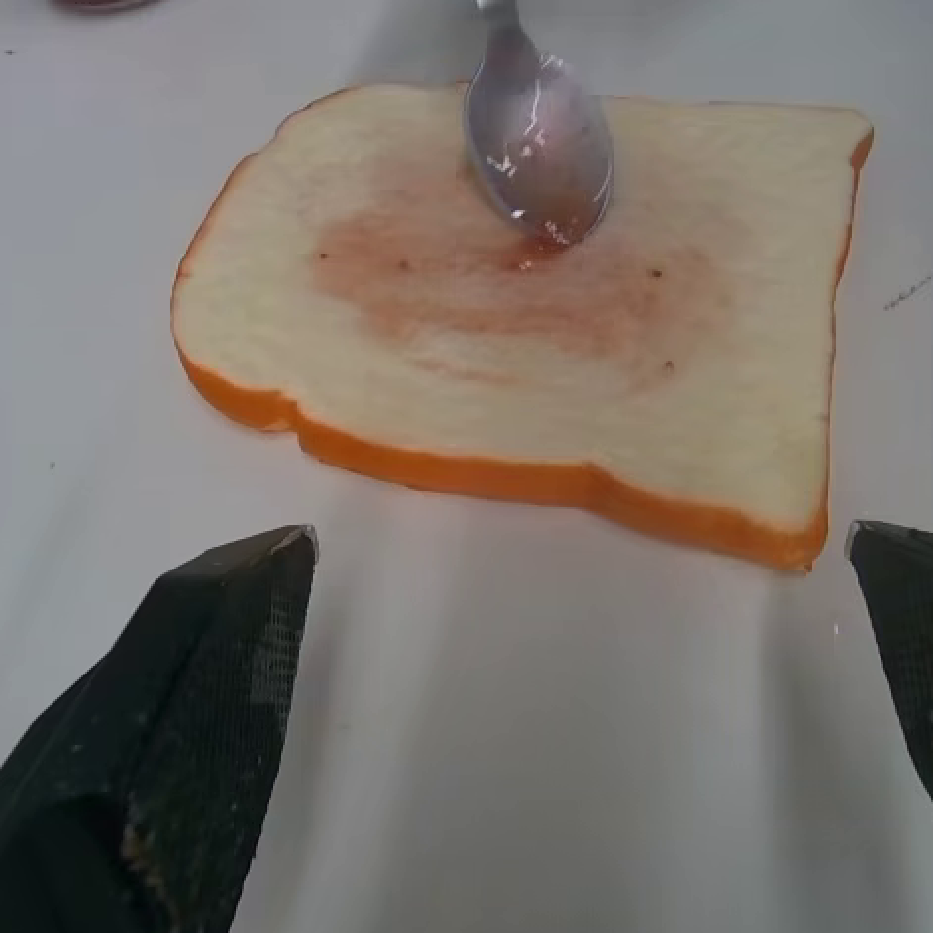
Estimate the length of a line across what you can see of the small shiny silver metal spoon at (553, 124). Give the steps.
Real size ≈ 3.1 cm
Opposite edges: (464, 124), (607, 124)
Size in pixels = 607 − 464 = 143 px
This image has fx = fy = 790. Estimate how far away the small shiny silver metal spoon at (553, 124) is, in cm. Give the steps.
Depth = focal length × real size ÷ size in pixels = 790 × 3.1 ÷ 143 = 17.1 cm
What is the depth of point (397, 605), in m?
0.136
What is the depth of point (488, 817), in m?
0.118
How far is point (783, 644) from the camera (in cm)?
12.7
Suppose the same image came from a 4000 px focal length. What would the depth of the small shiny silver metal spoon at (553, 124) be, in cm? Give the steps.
Depth = focal length × real size ÷ size in pixels = 4000 × 3.1 ÷ 143 = 86.7 cm
